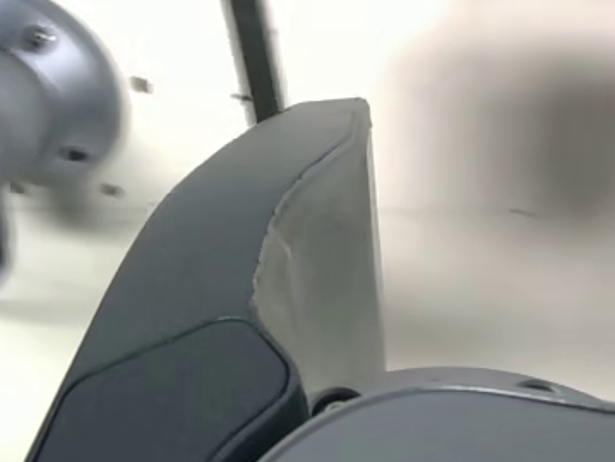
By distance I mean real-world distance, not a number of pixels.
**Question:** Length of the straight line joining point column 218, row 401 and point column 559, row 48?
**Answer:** 0.248 m

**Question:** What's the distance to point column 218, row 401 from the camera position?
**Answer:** 0.070 m

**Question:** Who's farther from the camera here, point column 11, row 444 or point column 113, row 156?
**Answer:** point column 11, row 444

